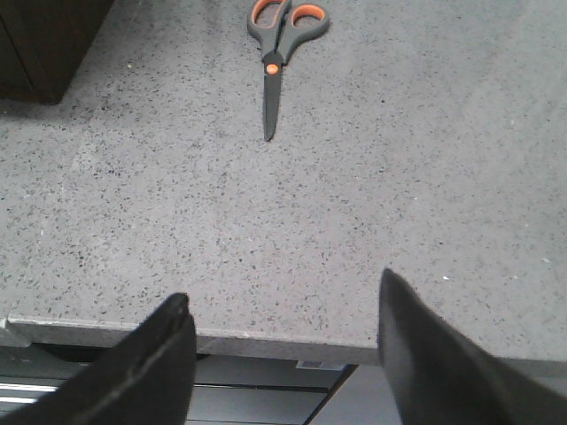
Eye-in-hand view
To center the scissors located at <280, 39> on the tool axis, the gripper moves 0.2 inches to the left and 2.7 inches up.
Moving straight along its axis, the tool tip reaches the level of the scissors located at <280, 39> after 13.7 inches.
